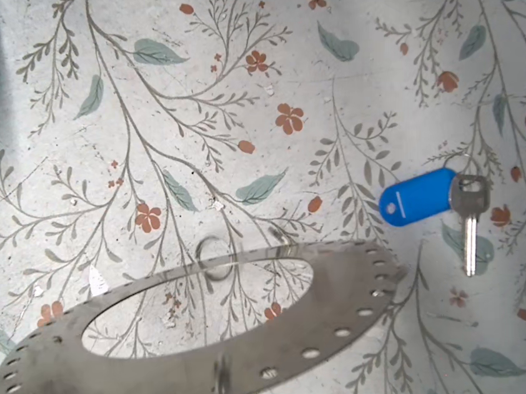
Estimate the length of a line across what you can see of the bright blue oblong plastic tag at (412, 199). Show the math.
Real span ≈ 4.1 cm
Edges: (380, 211), (450, 187)
Span in the image = √((450 - 380)² + (211 - 187)²) = 74 px
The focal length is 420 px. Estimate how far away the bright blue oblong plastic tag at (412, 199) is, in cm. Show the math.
Depth = focal length × real span / span in the image = 420 × 4.1 / 74 = 23.3 cm
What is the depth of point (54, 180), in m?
0.238
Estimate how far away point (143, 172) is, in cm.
23.8
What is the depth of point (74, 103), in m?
0.241
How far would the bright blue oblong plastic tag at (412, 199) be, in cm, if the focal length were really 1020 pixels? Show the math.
Depth = focal length × real span / span in the image = 1020 × 4.1 / 74 = 56.5 cm
